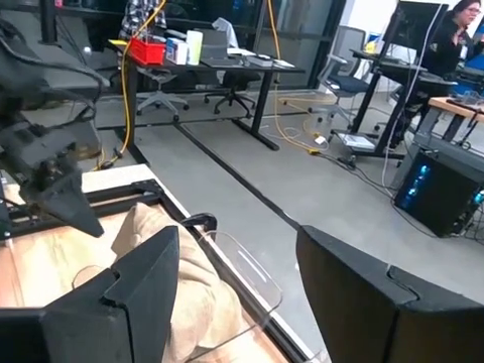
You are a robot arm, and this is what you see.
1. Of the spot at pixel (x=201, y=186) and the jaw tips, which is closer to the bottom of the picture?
the jaw tips
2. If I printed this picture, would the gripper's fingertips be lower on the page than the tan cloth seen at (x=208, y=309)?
no
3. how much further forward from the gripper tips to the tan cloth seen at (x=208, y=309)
9.3 inches
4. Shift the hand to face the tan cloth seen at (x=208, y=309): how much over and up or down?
0.6 inches left; 9.5 inches down
